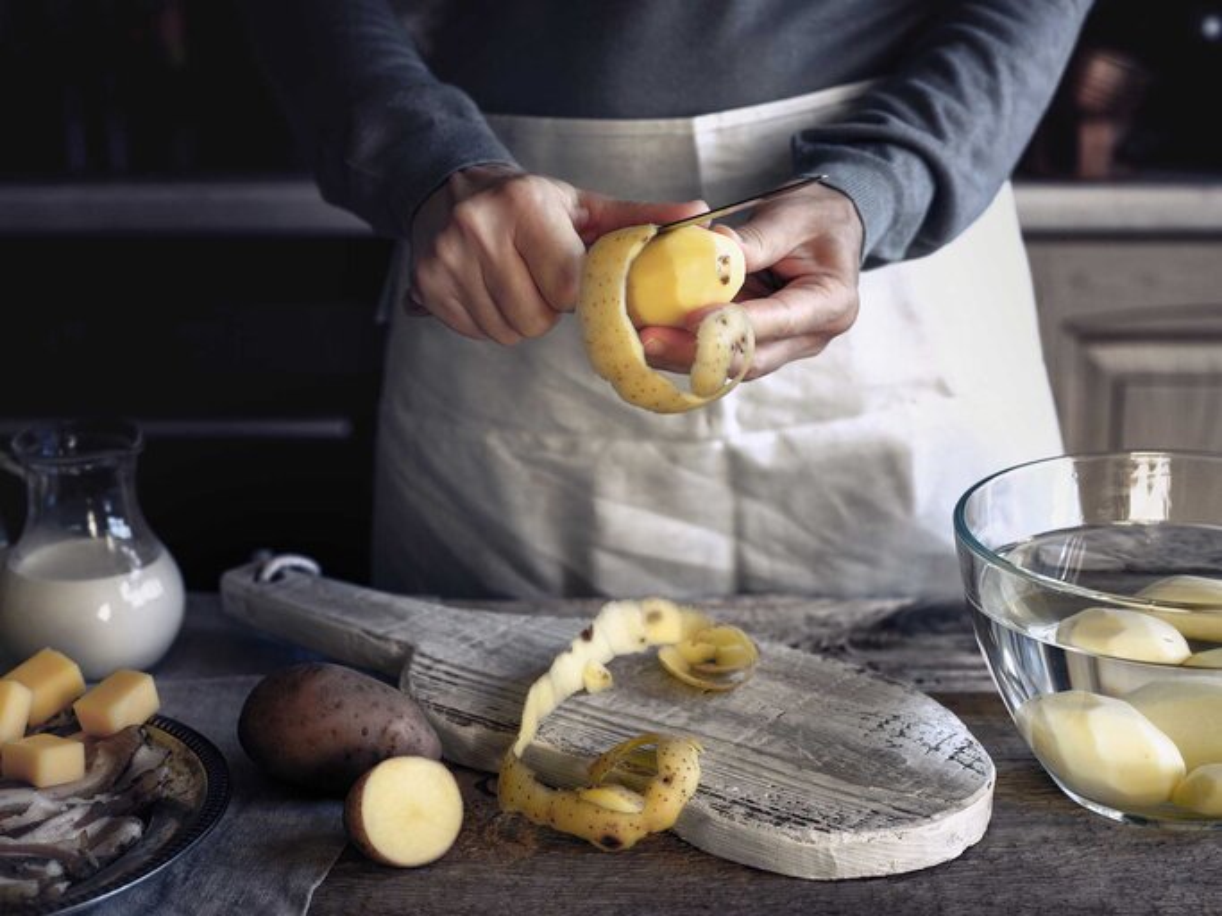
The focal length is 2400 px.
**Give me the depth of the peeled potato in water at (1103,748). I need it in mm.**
1028 mm

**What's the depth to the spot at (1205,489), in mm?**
1181 mm

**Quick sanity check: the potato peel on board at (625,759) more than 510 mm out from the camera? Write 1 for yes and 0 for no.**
1

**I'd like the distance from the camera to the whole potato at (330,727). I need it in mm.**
1066 mm

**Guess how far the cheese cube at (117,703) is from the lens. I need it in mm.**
1084 mm

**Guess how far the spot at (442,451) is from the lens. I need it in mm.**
1438 mm

